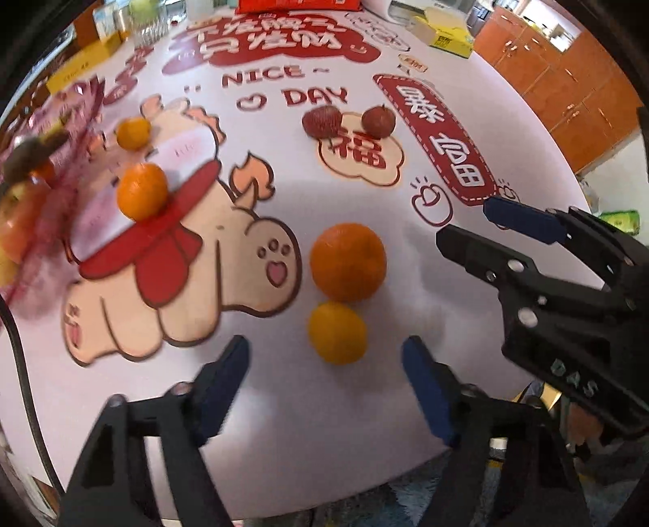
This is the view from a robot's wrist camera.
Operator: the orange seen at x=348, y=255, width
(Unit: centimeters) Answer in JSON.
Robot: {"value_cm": 4.2}
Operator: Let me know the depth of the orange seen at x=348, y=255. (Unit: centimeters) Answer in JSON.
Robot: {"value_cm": 12.7}
